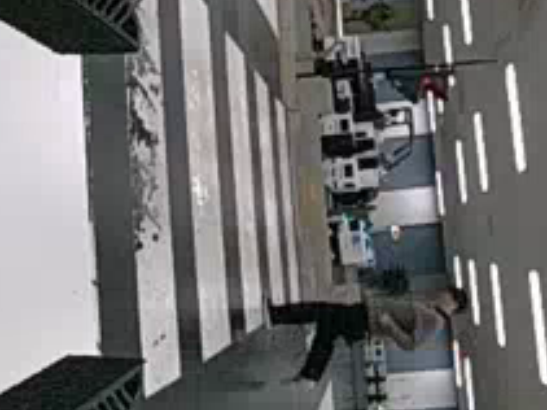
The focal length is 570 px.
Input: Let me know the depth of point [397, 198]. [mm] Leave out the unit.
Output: 14056
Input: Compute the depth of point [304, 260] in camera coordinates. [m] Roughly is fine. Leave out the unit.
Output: 6.84
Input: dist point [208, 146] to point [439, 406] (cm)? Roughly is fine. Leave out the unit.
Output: 1221
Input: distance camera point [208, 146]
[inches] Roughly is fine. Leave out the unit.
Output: 141
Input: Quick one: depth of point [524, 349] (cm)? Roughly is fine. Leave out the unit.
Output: 667
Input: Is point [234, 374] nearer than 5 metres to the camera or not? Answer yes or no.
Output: yes
